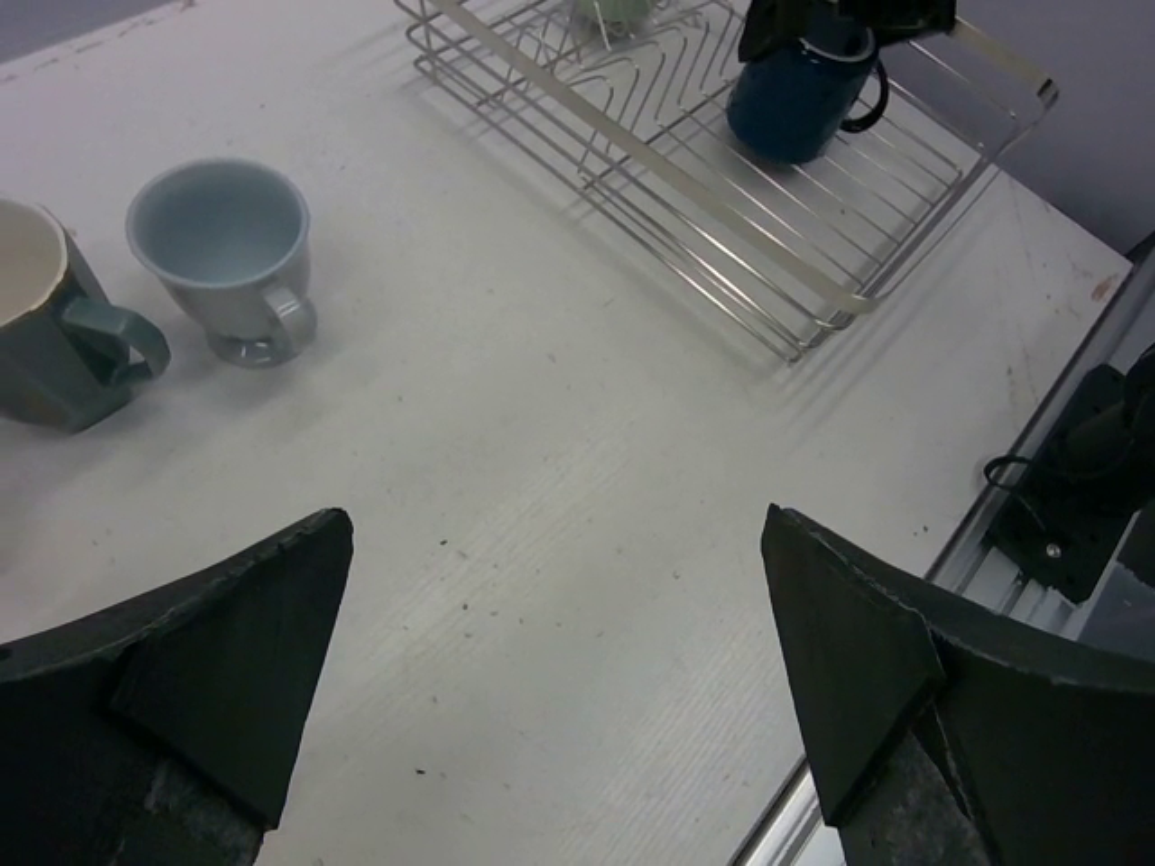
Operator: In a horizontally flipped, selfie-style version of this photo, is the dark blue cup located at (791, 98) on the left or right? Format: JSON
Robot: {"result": "left"}
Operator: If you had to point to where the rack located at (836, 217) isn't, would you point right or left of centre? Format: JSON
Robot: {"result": "left"}
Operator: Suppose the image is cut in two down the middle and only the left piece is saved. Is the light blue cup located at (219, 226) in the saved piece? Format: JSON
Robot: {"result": "yes"}
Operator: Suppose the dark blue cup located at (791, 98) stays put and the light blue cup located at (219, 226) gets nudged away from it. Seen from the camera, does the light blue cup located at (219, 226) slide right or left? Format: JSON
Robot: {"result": "left"}
